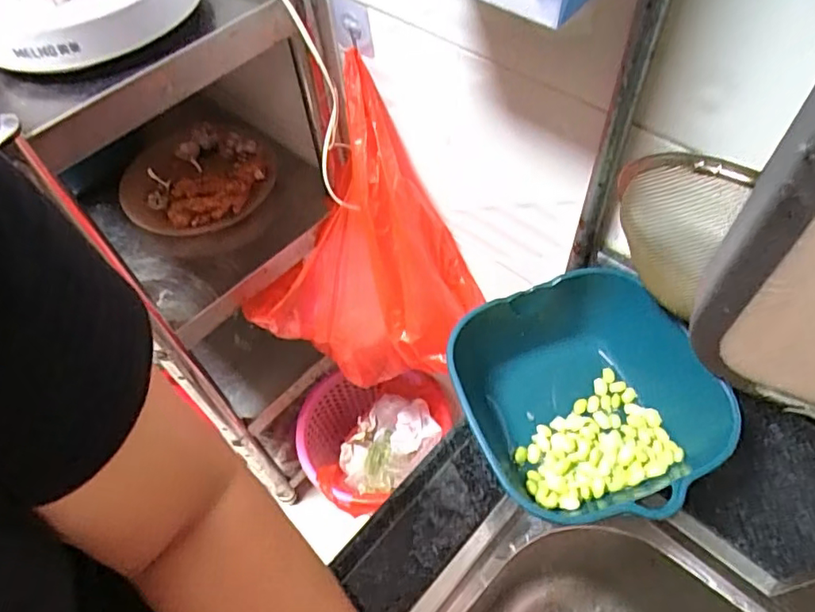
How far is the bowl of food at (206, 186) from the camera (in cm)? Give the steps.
Edges: (120, 181), (275, 181)
Physical span ~ 22.1 cm
Span in pixels = 275 - 120 = 155 px
Focal length ~ 570 px
Distance from the camera = focal length * physical span / span in pixels = 570 * 22.1 / 155 = 81.3 cm
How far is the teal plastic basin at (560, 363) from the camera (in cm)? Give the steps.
Edges: (457, 398), (737, 398)
Physical span ~ 21.8 cm
Span in pixels = 737 - 457 = 280 px
Distance from the camera = focal length * physical span / span in pixels = 570 * 21.8 / 280 = 44.4 cm
